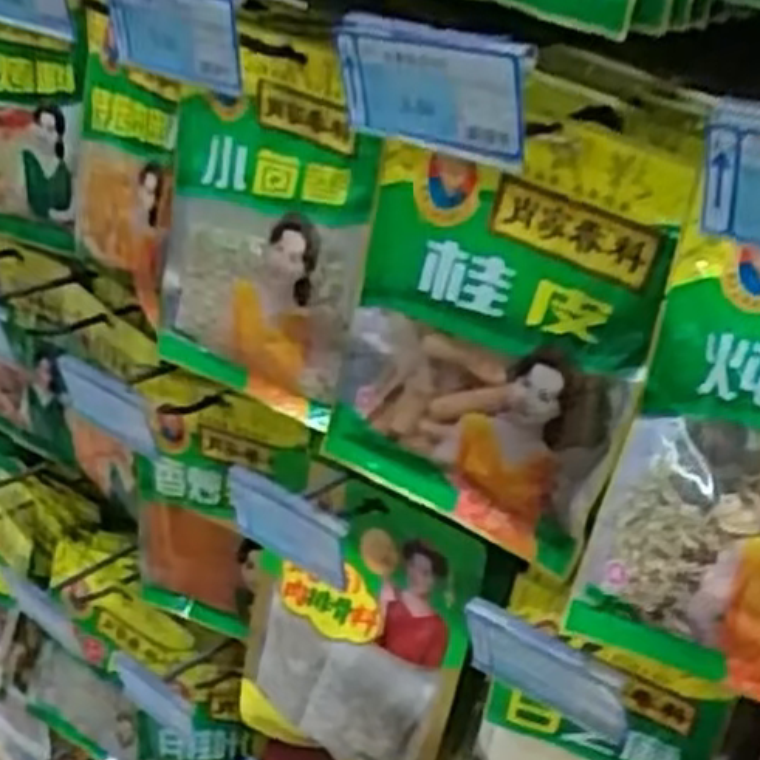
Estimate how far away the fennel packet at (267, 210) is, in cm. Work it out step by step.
Edges: (298, 4), (243, 393)
Actual span: about 20.8 cm
Span in pixels = sqrt((298 - 243)^2 + (393 - 4)^2) = 393 px
Focal length: about 1080 px
Distance = focal length * actual span / span in pixels = 1080 * 20.8 / 393 = 57.2 cm
